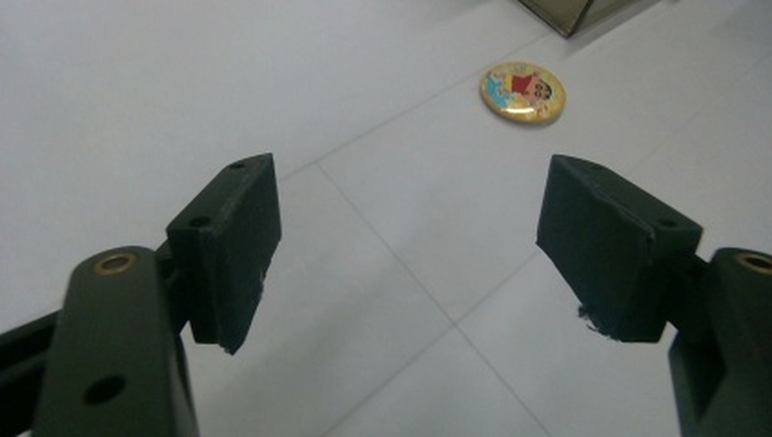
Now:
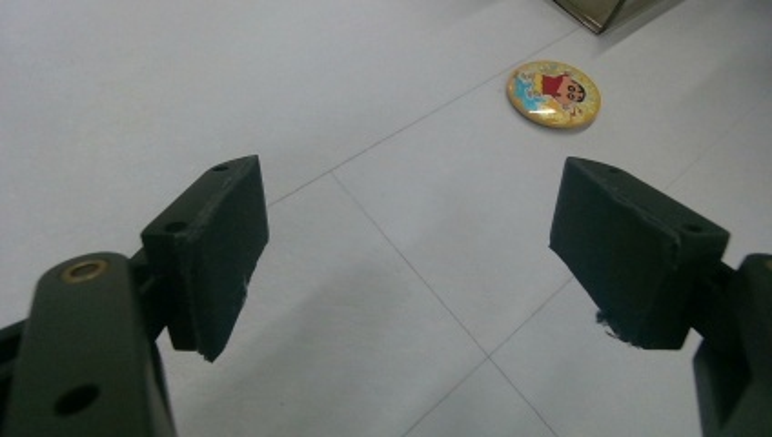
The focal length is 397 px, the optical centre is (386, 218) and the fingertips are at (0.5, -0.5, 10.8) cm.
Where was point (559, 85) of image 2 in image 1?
[528, 84]
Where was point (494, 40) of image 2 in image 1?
[470, 44]
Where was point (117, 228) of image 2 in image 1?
[123, 213]
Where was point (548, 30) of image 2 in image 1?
[521, 34]
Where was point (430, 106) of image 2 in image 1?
[409, 104]
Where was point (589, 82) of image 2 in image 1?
[555, 81]
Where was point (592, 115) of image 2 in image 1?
[557, 111]
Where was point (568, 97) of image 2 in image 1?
[536, 95]
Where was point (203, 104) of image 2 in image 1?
[200, 101]
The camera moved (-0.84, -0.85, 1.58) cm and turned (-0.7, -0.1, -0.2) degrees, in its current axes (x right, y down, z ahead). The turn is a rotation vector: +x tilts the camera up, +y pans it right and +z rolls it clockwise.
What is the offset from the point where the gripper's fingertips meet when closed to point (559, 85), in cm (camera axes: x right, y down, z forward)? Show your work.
Same point in image 1: (528, 84)
Lens distortion: small
With the camera's turn undone = (528, 84) rotated by (0.7, 0.1, 0.2) degrees = (530, 79)
Disparity in x = 530 - 559 = -29 px
Pixels from centre = 530 - 386 = 144 px
Depth = (focal length * move right - pixels from centre * move ahead) / disparity = (397 * (-0.84) - 144 * 1.58) / (-29) = (-333.48 - 227.52) / (-29) = -561 / (-29) = 19.3 cm
Right of the camera: about 8.5 cm
Down from the camera: about -6.6 cm
Offset = (right, down, depth) - fingertips = (8.5, -6.6, 19.3) - (0.5, -0.5, 10.8) = (8.0, -6.1, 8.5) cm
If I closed now, would that point be between the fingertips? no
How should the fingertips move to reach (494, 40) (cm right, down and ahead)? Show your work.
Same point in image 1: (470, 44)
Lens distortion: small
With the camera's turn undone = (470, 44) rotated by (0.7, 0.1, 0.2) degrees = (472, 38)
Disparity in x = 472 - 494 = -22 px
Pixels from centre = 472 - 386 = 86 px
Depth = (focal length * move right - pixels from centre * move ahead) / disparity = (397 * (-0.84) - 86 * 1.58) / (-22) = (-333.48 - 135.88) / (-22) = -469.36 / (-22) = 21.3 cm
Right of the camera = (x - centre x) * depth / focal length = (494 - 386) * 21.3 / 397 = 5.8 cm
Down from the camera = (y - centre y) * depth / focal length = (40 - 218) * 21.3 / 397 = -9.6 cm
Offset = (right, down, depth) - fingertips = (5.8, -9.6, 21.3) - (0.5, -0.5, 10.8) = (5.3, -9.1, 10.5) cm
If I closed now, would that point be between the fingertips? no
